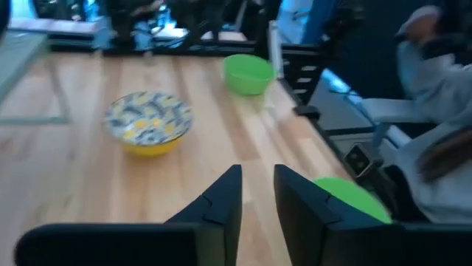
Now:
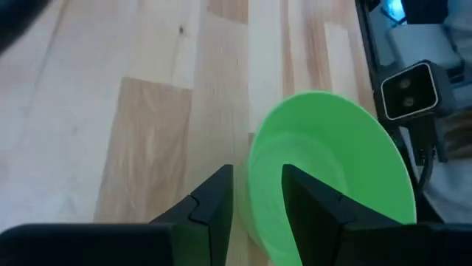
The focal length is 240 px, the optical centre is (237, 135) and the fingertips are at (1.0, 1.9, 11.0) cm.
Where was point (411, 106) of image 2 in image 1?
[363, 166]
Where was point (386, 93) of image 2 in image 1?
[349, 164]
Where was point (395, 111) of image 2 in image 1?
[357, 170]
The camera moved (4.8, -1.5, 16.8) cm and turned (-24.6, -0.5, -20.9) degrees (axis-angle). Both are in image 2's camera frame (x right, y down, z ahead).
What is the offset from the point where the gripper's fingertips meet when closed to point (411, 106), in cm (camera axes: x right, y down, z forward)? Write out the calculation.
In image 1: (363, 166)
Lens distortion: small
With the camera's turn undone = (363, 166) rotated by (24.6, 0.5, 20.9) degrees = (365, 108)
Parallax in x = 365 − 411 = -46 px
Pixels from centre = 365 − 237 = 128 px
Depth = (focal length × move right − pixels from centre × move ahead) ÷ parallax = (240 × 4.8 − 128 × 16.8) ÷ (-46) = (1152 − 2150.4) ÷ (-46) = -998.4 ÷ (-46) = 21.7 cm
Right of the camera ≈ 15.9 cm
Down from the camera ≈ -2.7 cm
Offset = (right, down, depth) − fingertips = (15.9, -2.7, 21.7) − (1.0, 1.9, 11.0) = (14.9, -4.6, 10.7) cm
Between the fingers? no
